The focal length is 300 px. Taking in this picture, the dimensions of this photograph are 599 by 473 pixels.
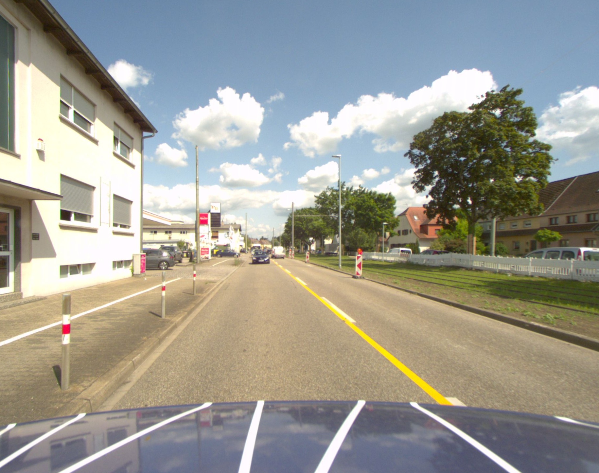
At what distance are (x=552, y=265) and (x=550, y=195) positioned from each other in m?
31.6

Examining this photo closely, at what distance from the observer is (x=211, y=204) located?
3776 centimetres

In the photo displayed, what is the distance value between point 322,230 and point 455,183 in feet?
150

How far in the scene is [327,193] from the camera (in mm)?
58166

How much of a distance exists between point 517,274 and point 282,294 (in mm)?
15497

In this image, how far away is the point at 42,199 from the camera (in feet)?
20.7

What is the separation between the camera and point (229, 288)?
1201 cm

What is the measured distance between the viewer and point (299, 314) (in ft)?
24.4

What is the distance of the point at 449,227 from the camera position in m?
27.2

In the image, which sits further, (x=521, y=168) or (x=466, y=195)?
(x=466, y=195)

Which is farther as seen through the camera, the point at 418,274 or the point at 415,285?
the point at 418,274

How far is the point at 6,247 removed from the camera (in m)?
6.25

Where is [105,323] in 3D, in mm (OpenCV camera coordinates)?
(-4077, 1805, 5640)

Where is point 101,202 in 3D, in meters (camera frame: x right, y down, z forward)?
(-7.45, -1.28, 10.26)

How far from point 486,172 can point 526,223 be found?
83.3 ft

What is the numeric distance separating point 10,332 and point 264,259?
80.5ft

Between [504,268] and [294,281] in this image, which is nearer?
[294,281]

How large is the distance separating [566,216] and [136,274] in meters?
43.4

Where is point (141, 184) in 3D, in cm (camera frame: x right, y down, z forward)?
(-790, -258, 1391)

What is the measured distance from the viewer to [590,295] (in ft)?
41.1

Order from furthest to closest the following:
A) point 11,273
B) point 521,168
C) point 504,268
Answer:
point 521,168 > point 504,268 > point 11,273

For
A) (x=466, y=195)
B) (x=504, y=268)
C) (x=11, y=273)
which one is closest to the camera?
(x=11, y=273)

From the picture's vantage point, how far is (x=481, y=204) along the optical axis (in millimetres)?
26797
